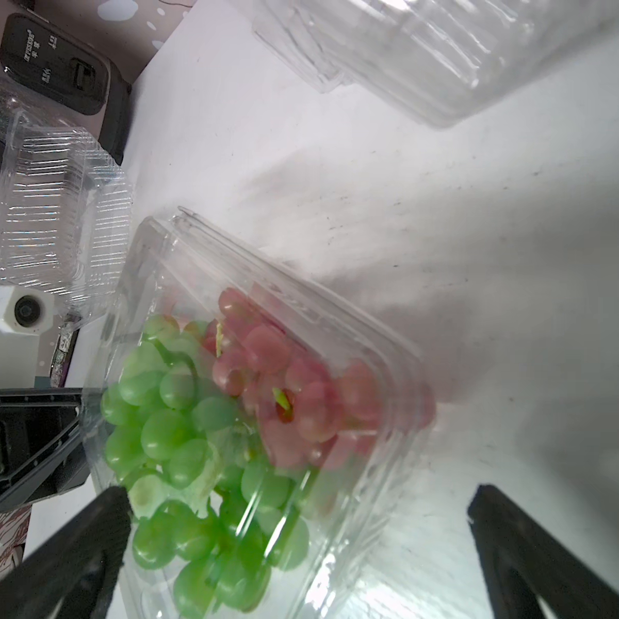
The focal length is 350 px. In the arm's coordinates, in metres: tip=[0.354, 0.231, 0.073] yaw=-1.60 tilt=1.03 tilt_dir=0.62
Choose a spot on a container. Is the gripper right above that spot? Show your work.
Container: at (60, 239)
Spot straight below the gripper: (411, 479)
Gap right in the picture ≈ -0.304 m
Gap up in the picture ≈ 0.172 m
Picture right, in the arm's axes = (cos(yaw), sin(yaw)) = (cos(-1.60), sin(-1.60)) = (-0.029, -1.000)
Picture up, in the arm's axes = (-sin(yaw), cos(yaw)) = (1.000, -0.029)
Move = gap right × picture right + gap up × picture up = -0.304 × (-0.029, -1.000) + 0.172 × (1.000, -0.029) = (0.181, 0.299) m
Goal = tip + move = (0.354, 0.231) + (0.181, 0.299) = (0.535, 0.530) m
Length of the move = √(0.181² + 0.299²) = 0.350 m
Lined up (within 0.02 m)? 0.350 ≥ 0.02, so no
